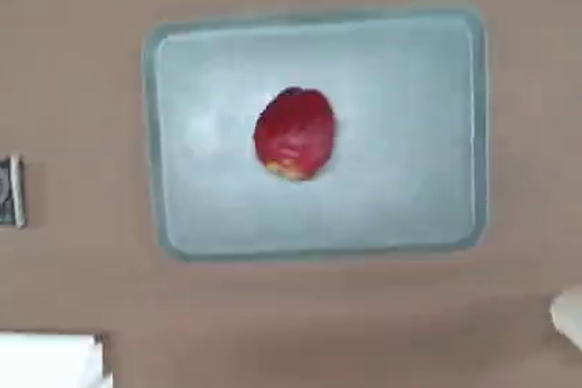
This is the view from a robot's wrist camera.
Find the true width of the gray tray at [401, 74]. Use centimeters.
About 25 centimeters, judging by the image.

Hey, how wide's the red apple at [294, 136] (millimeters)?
About 77 millimeters.

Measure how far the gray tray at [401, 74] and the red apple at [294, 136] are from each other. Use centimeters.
Looks like 14 centimeters.

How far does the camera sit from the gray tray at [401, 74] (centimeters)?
That's 54 centimeters.

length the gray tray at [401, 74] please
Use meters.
It measures roughly 0.35 meters.

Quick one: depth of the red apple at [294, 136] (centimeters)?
Roughly 50 centimeters from the viewpoint.

